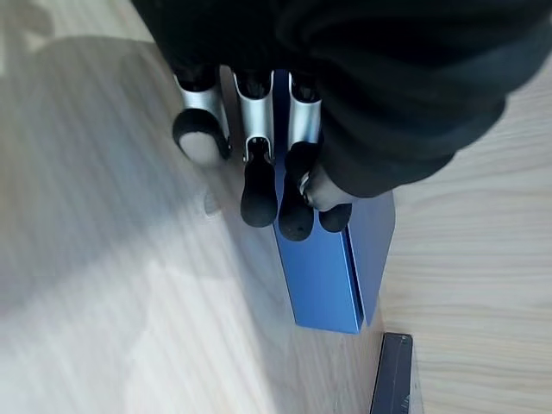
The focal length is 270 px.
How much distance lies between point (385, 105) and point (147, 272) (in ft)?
0.279

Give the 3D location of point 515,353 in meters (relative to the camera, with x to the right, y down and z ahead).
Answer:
(0.282, 0.159, 0.323)

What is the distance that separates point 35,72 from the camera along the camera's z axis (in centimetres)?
6.6

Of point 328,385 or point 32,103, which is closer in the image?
point 32,103

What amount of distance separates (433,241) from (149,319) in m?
0.326

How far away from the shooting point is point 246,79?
9.3 cm

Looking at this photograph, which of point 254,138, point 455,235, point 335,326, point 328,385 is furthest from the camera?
point 455,235

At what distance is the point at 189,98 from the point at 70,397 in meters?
0.090

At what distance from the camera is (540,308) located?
300 mm

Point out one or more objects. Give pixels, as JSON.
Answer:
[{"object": "blue folder", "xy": [332, 277]}]

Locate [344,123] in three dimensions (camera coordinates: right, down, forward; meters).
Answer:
(0.016, -0.025, 0.069)

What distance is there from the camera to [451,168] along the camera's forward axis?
29.6 centimetres

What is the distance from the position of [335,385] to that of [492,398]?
277mm

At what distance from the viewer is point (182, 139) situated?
0.088 meters

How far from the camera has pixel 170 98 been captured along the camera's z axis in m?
0.099

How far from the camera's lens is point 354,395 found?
0.862 ft

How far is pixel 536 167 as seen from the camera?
0.881 feet

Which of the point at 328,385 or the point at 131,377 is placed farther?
the point at 328,385
